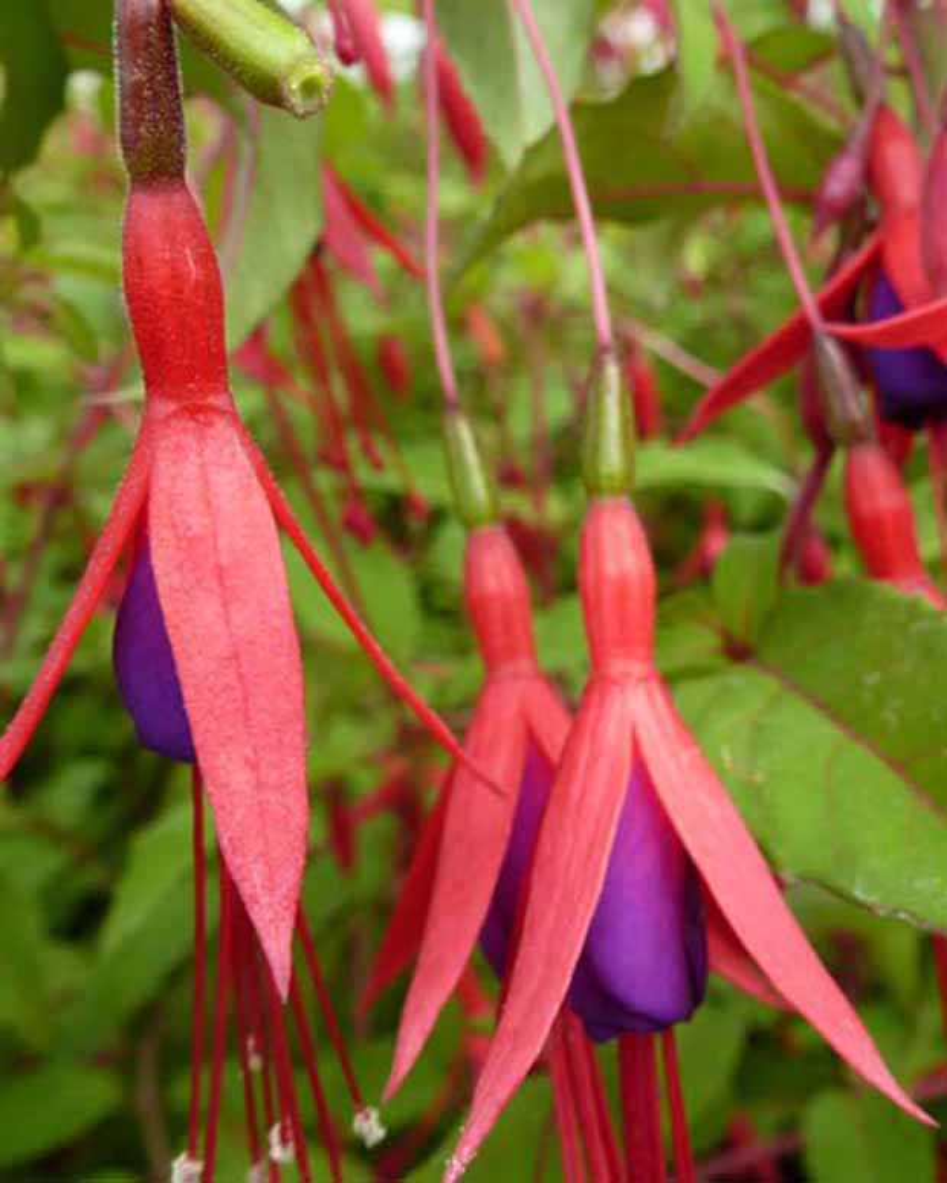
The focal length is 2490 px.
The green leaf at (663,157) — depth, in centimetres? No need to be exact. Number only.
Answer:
15
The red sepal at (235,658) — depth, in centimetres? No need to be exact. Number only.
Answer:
10
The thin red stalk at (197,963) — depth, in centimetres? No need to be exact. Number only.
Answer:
11
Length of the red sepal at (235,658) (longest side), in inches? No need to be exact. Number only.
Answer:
1
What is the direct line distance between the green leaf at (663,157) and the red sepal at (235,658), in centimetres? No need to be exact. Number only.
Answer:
6
